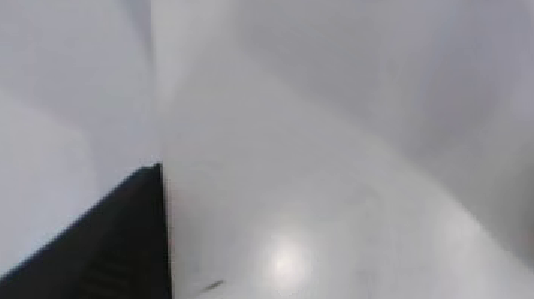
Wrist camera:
I want to know the distance between the gripper fingertips and the eraser at pixel [359, 54].
A) 32 mm
B) 123 mm
C) 63 mm
D) 241 mm
Answer:
A)
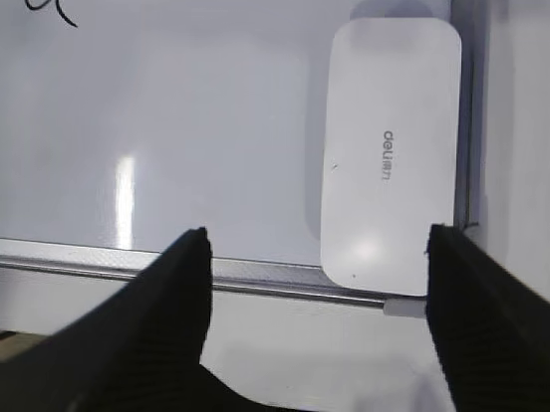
I want to know the distance between the gripper fingertips and the eraser at pixel [391, 158].
A) 68 mm
B) 22 mm
C) 39 mm
D) 119 mm
Answer:
D)
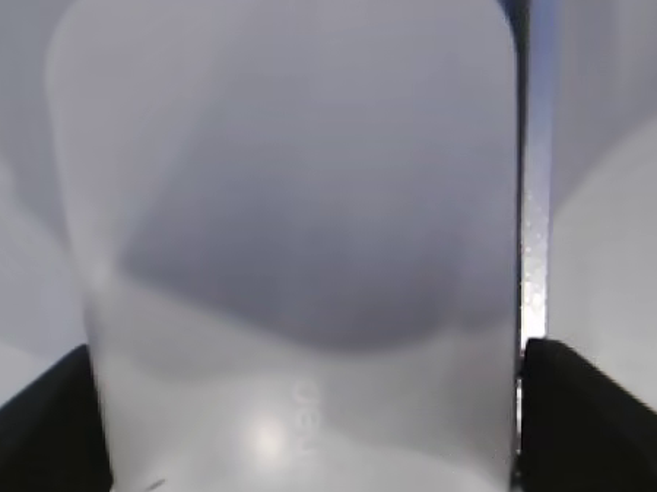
I want to know the distance between the gripper fingertips and the eraser.
A) 47 mm
B) 28 mm
C) 79 mm
Answer:
B)
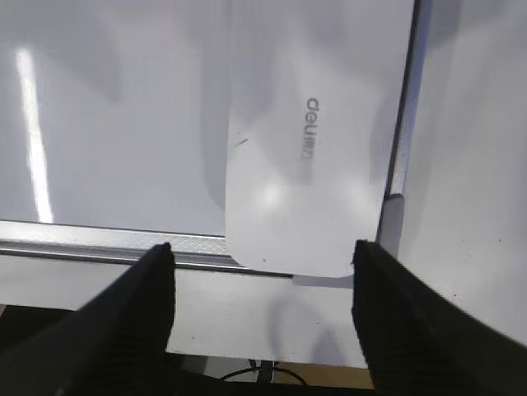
I want to know the distance between the gripper fingertips and the eraser at pixel [305, 156].
A) 30 mm
B) 53 mm
Answer:
B)
